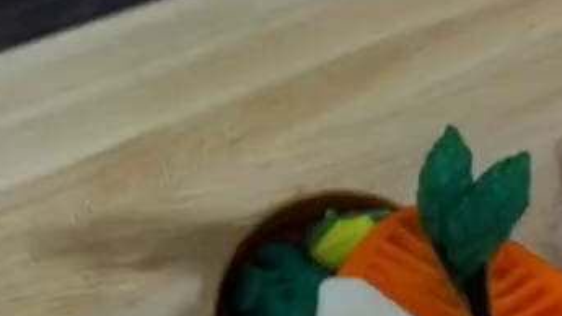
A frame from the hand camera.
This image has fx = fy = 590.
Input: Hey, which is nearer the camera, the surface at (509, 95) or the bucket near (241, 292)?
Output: The bucket near (241, 292)
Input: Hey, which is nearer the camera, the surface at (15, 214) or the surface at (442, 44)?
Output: The surface at (15, 214)
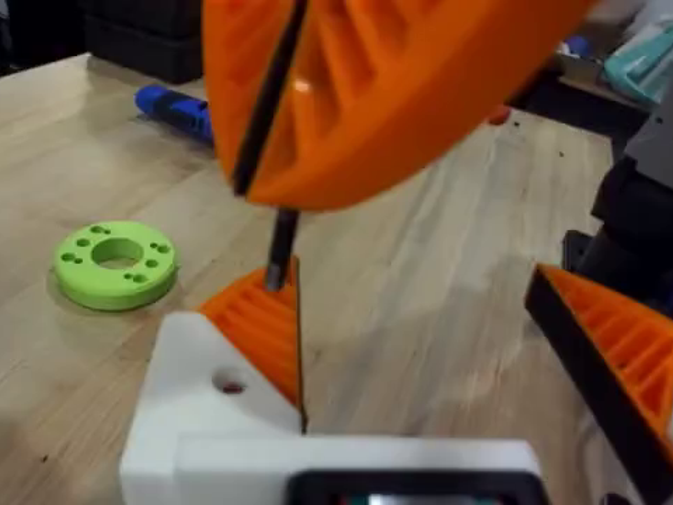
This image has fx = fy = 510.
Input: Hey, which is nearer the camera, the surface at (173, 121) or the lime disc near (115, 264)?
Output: The lime disc near (115, 264)
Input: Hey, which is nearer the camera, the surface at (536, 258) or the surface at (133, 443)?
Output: The surface at (133, 443)
